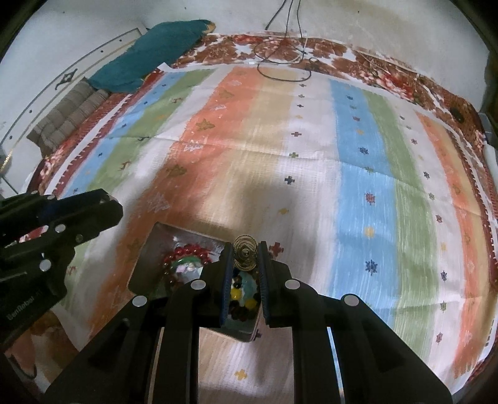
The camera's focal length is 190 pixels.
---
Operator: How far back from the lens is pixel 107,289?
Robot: 20.8 cm.
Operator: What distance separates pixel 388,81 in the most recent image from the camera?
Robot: 49.3 cm.
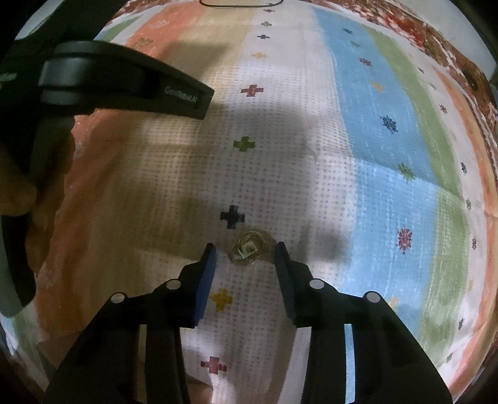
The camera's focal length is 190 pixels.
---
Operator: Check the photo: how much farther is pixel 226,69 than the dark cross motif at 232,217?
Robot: 3.2 cm.
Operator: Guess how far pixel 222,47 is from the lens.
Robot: 16.8 cm.
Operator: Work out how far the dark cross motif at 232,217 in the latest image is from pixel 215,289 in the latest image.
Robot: 5.0 cm.
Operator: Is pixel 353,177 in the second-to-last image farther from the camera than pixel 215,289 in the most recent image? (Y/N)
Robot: Y.
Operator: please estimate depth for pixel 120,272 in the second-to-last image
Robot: 22.3 cm.
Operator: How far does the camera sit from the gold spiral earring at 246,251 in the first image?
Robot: 11.8 cm.
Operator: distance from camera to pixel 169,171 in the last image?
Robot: 13.3 cm.
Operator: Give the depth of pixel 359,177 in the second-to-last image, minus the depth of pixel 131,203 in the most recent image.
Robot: 16.1 cm.
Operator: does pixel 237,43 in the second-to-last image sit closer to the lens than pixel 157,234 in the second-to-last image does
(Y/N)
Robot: N.
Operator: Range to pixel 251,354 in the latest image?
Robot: 10.2 cm.
